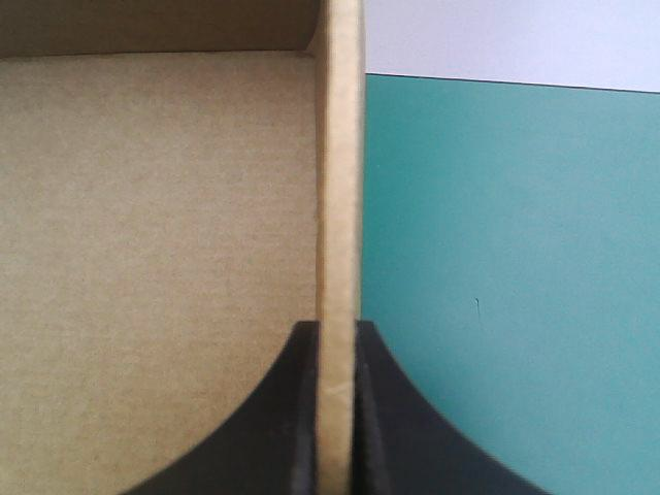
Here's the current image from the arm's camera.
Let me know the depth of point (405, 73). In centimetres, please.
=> About 52.0 cm.
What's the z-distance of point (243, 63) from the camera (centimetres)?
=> The depth is 18.1 cm.
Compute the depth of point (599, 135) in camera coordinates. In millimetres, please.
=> Roughly 425 mm.
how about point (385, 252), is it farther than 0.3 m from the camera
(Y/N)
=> Y.
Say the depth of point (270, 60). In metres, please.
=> 0.181 m from the camera.
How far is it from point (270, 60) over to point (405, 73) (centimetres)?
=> I'd say 36.5 cm.
